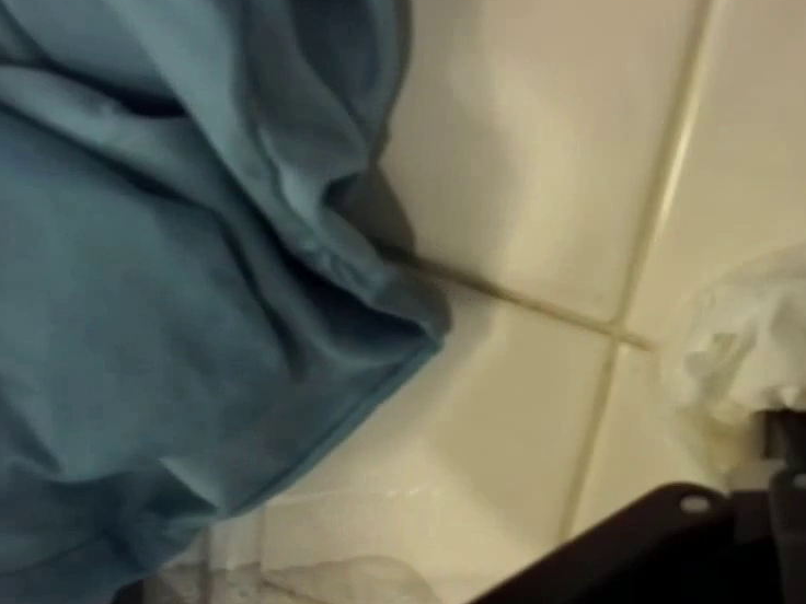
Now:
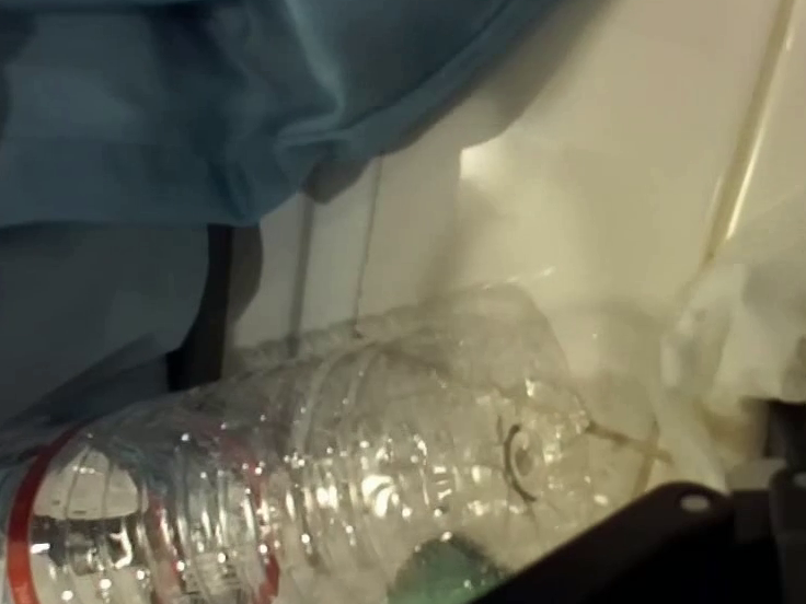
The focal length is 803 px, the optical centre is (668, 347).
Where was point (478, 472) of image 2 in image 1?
out of view
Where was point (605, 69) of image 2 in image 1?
[442, 407]
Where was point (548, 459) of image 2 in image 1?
out of view
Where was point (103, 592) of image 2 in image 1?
out of view
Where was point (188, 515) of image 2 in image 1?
out of view
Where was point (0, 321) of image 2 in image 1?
out of view
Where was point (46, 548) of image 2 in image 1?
out of view
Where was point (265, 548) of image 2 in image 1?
out of view
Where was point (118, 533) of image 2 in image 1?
out of view
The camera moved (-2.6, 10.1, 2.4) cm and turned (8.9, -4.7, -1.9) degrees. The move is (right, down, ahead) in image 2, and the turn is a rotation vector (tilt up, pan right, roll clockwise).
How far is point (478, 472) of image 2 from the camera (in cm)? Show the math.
Same point in image 1: out of view, so can't triangulate
Depth ≈ 19.4 cm
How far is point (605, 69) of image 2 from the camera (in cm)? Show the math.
Same point in image 1: (442, 407)
Lens distortion: small
Corrected for the turn = (442, 407) rotated by (-8.9, 4.7, 1.9) degrees = (503, 526)
Shift in y = 526 - 69 = 457 px
Pixels from centre = 526 - 347 = 179 px
Depth = (focal length × move down - pixels from centre × move ahead) / shift = (803 × 10.1 - 179 × 2.4) / 457 = (8110.3 - 429.6) / 457 = 7680.7 / 457 = 16.8 cm
